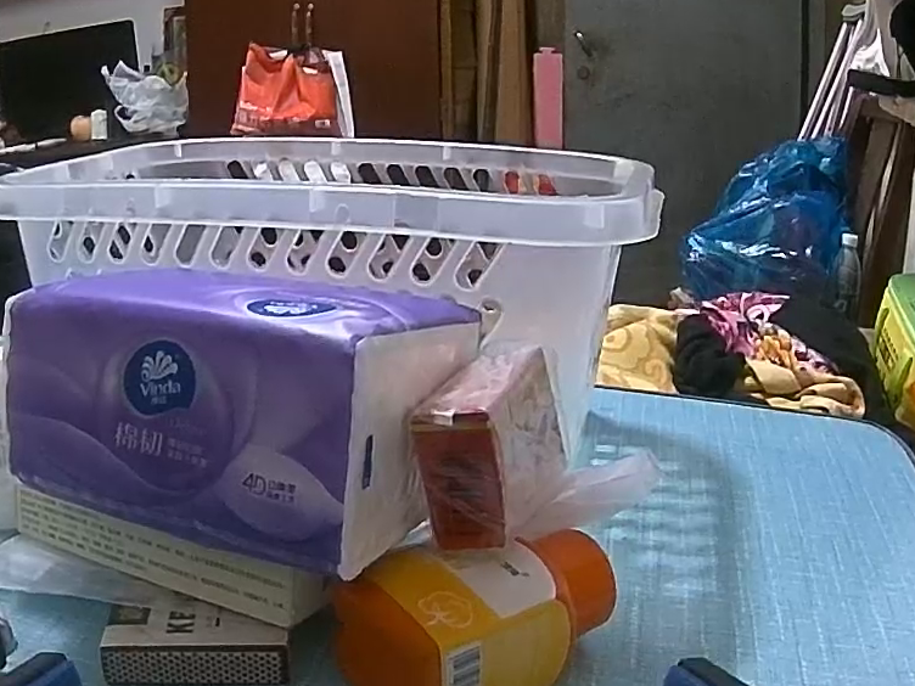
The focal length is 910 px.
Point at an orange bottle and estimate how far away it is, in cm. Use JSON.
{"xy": [443, 636], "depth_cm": 22.9}
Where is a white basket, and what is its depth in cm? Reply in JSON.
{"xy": [504, 230], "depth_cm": 29.8}
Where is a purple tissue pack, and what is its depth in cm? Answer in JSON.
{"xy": [234, 411], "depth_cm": 22.8}
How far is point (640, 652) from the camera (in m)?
0.279
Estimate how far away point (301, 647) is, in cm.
28.4
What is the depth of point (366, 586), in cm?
24.5
